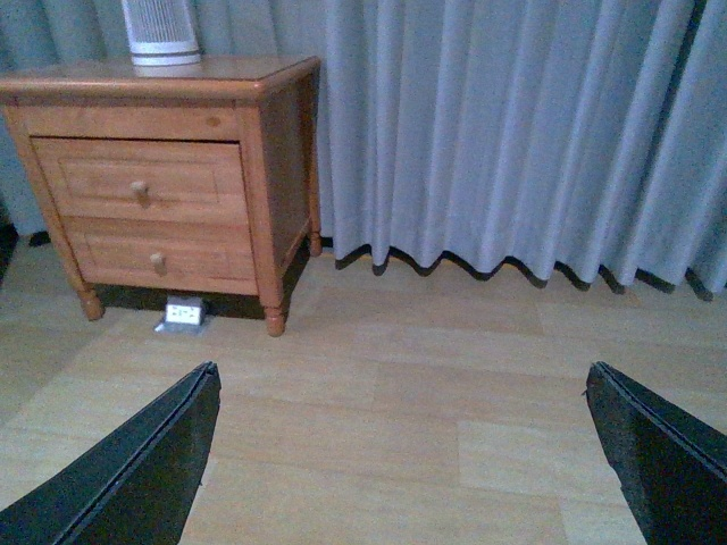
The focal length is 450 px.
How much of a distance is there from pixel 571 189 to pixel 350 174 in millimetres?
497

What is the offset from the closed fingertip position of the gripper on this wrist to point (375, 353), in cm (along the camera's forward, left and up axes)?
(82.4, -1.6, -13.2)

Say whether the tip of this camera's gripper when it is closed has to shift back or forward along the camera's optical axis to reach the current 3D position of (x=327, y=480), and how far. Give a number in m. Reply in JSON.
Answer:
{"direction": "forward", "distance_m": 0.576}

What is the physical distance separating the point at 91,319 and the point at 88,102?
51.5 centimetres

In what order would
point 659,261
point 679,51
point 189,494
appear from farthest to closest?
point 659,261 → point 679,51 → point 189,494

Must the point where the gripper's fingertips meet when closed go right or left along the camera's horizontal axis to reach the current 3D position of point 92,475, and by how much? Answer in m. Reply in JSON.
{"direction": "left", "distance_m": 0.048}

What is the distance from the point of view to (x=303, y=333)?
97.9 centimetres

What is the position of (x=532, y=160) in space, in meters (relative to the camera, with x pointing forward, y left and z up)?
(1.000, -0.374, 0.261)

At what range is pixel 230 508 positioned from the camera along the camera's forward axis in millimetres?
638

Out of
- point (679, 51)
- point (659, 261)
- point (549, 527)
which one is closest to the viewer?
point (549, 527)

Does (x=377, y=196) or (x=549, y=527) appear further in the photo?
(x=377, y=196)

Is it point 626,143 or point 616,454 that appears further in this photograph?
point 626,143

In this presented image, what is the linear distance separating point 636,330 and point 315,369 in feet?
2.305

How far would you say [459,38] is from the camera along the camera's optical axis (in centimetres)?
87.0

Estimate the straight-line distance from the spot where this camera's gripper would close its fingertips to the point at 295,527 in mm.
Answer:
615

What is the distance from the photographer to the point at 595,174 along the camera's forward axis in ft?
3.275

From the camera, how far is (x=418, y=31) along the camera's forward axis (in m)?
0.887

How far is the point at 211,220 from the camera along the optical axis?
79.8 centimetres

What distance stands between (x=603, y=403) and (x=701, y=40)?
99.4 cm

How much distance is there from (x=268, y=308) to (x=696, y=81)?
3.003 ft

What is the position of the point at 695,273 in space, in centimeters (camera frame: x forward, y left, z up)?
(112.0, -83.0, 1.2)

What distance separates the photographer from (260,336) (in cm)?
97.2

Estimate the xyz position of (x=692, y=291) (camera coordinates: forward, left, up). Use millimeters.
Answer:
(1117, -819, -33)

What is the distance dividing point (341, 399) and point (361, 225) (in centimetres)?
48.2

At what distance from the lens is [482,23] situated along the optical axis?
0.873 meters

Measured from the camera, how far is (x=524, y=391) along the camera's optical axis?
0.834 m
